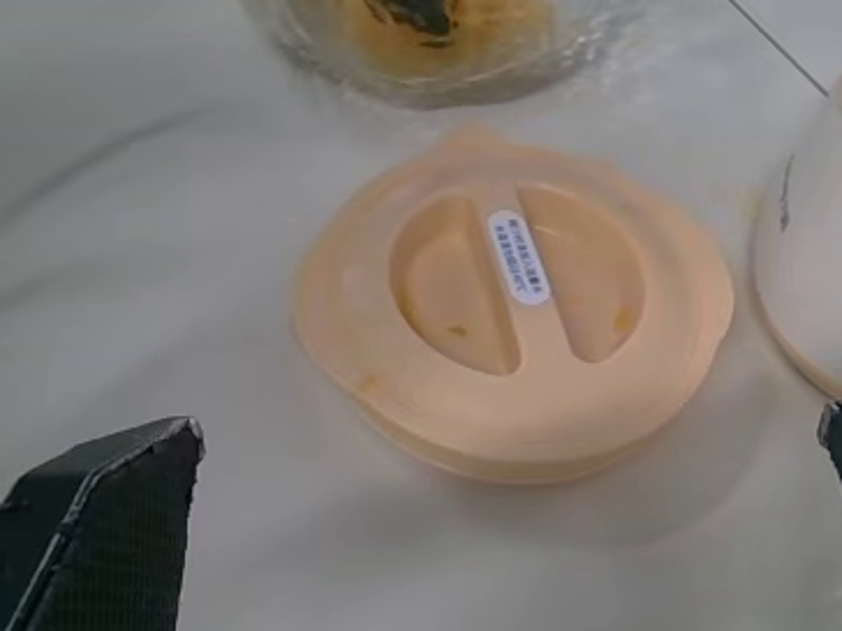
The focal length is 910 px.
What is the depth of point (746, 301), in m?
0.320
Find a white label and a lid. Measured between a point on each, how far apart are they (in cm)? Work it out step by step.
White label: at (514, 246), depth ~ 29.0 cm
Lid: at (521, 310), depth ~ 27.7 cm
Gap across the image ~ 2.2 cm
Depth gap = 29.0 - 27.7 = 1.3 cm
Total distance = sqrt(gap across the image**2 + depth gap**2) = sqrt(2.2**2 + 1.3**2) = 2.6 cm
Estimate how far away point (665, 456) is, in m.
0.281
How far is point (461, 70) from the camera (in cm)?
35.8
